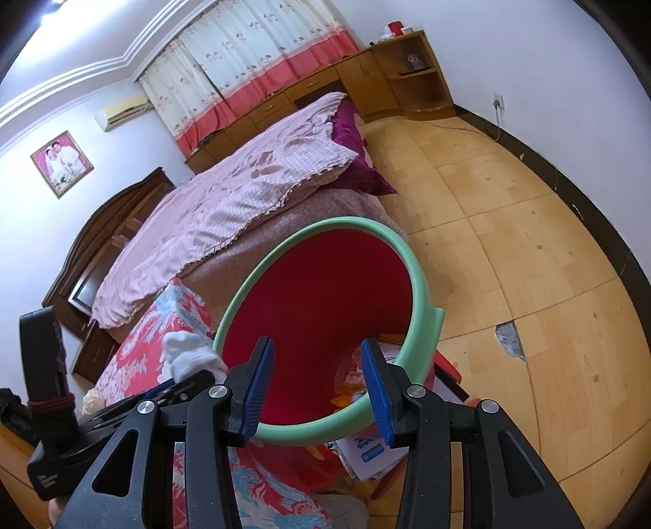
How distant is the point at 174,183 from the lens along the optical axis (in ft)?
8.66

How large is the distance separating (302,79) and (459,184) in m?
2.18

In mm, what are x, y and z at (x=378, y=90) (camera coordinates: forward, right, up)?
(1931, 573, 1852)

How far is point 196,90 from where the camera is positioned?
2.28 meters

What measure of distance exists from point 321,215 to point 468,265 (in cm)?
54.4

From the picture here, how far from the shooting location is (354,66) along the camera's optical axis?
181.9 cm

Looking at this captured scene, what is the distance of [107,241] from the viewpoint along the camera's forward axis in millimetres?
1684

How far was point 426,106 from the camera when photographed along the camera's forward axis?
5.416 feet

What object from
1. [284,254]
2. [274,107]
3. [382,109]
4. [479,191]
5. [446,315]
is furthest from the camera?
[274,107]

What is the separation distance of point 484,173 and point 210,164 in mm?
3118

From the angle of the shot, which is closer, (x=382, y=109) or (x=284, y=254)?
(x=284, y=254)

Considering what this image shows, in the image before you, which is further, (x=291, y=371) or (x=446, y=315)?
(x=446, y=315)

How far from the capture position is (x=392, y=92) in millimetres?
1854

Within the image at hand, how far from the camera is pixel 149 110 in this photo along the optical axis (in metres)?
2.28

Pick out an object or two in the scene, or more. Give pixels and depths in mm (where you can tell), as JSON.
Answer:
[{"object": "floor", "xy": [529, 243], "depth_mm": 658}, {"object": "dark wooden headboard", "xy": [109, 227], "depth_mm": 1737}, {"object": "corner shelf", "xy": [419, 77], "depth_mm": 1526}, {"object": "magenta pillow", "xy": [358, 162], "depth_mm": 575}, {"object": "pink checked quilt", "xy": [228, 203], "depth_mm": 707}, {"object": "air conditioner", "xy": [121, 111]}]

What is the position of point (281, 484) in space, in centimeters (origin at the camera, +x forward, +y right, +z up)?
(17.6, -3.6, -19.3)

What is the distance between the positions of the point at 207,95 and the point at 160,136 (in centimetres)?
83.5

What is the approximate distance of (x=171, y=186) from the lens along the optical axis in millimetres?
2455
